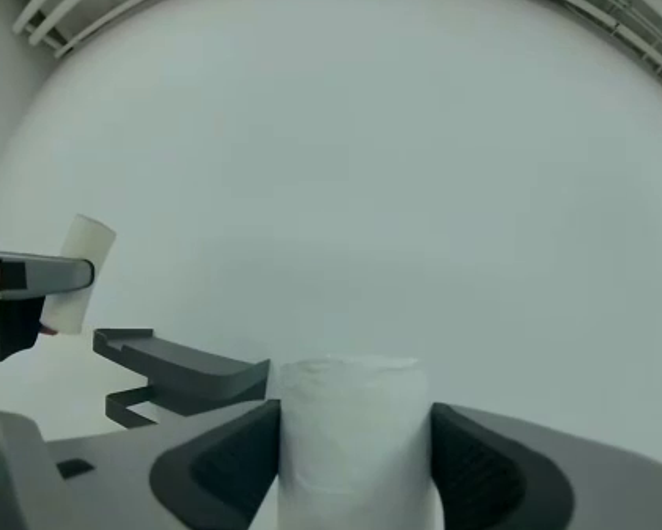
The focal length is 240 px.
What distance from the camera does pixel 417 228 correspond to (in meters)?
0.251

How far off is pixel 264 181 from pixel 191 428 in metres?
0.267

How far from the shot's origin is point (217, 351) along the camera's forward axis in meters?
0.256

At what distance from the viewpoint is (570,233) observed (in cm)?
21.6

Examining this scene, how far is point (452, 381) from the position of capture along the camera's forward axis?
21.4 centimetres

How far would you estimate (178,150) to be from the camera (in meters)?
0.309

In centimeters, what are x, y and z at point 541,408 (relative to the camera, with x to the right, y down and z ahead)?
(25.0, 16.7, 19.0)

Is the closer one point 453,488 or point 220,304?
point 453,488

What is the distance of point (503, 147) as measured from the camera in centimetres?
24.9

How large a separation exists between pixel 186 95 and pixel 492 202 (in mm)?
493

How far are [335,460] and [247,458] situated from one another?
0.036 meters

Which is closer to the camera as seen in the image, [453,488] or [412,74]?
[453,488]

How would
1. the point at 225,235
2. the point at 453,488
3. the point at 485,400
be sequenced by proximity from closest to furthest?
the point at 453,488 < the point at 485,400 < the point at 225,235

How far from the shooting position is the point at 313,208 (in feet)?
0.880

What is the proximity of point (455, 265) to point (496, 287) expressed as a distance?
0.054 m

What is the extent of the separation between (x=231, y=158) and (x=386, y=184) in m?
0.200

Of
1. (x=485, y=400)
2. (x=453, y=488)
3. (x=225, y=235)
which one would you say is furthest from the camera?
(x=225, y=235)

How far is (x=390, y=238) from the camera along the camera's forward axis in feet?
0.832

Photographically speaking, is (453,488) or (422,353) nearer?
(453,488)

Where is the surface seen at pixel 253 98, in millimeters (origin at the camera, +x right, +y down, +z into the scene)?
(-115, -244, 308)

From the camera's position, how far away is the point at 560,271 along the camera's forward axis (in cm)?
21.4

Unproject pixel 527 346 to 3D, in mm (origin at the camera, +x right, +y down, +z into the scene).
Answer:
(222, 90, 208)

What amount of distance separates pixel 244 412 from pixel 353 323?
0.168 metres
